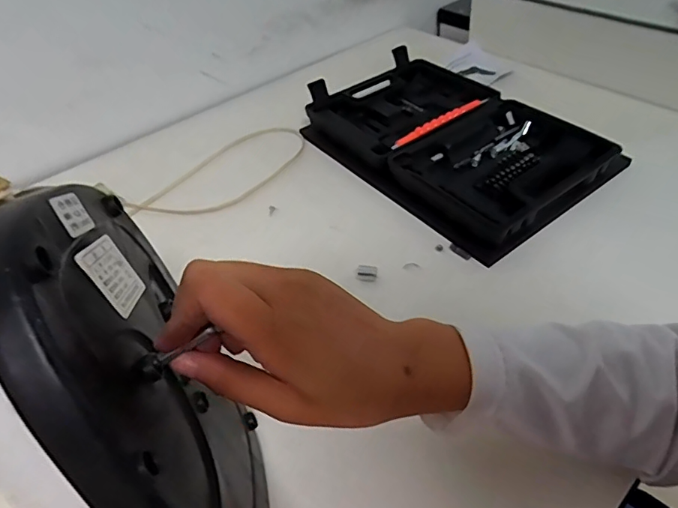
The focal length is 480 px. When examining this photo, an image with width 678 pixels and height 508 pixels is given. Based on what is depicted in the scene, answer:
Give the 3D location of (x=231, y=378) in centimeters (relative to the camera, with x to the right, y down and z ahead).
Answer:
(-4.8, 5.6, 22.1)

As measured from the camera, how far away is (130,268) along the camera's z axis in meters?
0.27

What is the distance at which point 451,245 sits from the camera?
0.48 m

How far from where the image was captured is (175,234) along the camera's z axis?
1.743 feet

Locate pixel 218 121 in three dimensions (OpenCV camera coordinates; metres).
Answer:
(-0.186, -0.206, 0.759)

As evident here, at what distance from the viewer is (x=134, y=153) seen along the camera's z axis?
70.8cm

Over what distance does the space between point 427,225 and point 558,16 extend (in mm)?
474

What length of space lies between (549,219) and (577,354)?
0.790 feet

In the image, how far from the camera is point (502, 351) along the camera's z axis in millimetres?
255

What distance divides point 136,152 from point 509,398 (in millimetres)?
637

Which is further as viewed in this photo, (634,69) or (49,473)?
(634,69)

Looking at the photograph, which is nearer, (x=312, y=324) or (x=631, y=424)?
(x=312, y=324)

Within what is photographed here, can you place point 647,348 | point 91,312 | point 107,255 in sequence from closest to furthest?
point 91,312 → point 107,255 → point 647,348

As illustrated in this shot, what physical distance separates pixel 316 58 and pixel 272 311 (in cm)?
67.9

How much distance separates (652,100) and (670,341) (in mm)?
497

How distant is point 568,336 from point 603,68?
1.753 feet

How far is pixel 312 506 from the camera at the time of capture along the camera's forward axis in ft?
1.04

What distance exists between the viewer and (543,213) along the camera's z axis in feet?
1.50

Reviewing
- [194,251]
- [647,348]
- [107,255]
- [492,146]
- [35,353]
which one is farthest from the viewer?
[492,146]

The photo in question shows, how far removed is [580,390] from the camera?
25.4cm

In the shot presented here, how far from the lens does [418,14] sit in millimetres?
1003

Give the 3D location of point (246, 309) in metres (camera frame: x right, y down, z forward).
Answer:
(-0.038, 0.023, 0.202)

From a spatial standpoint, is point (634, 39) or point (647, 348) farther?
point (634, 39)
